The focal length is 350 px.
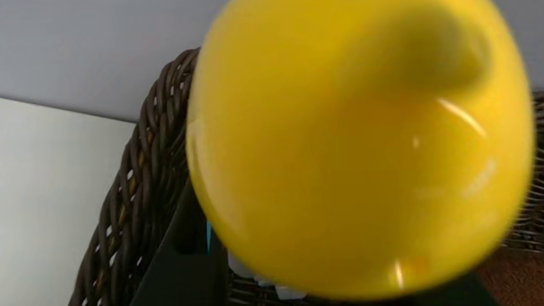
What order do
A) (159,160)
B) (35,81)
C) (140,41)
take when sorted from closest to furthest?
(159,160) → (140,41) → (35,81)

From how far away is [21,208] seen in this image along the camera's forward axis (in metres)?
0.23

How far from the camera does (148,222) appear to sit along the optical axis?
13.8 centimetres

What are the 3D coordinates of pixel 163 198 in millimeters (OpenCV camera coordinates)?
(-47, 20, 149)

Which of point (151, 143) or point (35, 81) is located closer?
point (151, 143)

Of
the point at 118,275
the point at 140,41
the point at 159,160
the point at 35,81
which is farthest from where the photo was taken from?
the point at 35,81

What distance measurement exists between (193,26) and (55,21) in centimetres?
8.2

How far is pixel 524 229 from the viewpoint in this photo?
23.9 centimetres

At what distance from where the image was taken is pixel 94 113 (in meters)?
0.27

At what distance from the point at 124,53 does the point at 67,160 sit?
0.10 metres

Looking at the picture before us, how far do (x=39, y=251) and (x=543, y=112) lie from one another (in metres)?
0.29

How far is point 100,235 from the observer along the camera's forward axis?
0.401ft

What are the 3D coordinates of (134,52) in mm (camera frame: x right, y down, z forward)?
(-82, -60, 204)

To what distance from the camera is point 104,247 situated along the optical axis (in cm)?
12.1

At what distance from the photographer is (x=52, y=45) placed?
0.21 metres

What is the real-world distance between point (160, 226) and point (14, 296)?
0.431 ft

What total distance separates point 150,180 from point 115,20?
0.10 m

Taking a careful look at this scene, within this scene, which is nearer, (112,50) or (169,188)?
(169,188)

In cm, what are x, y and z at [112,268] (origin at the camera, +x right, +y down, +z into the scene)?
(-5.7, 4.1, 12.1)

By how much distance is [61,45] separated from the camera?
0.680 feet

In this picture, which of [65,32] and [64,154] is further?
[64,154]

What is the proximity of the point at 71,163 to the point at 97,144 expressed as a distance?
2.2 centimetres

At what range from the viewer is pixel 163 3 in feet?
0.56
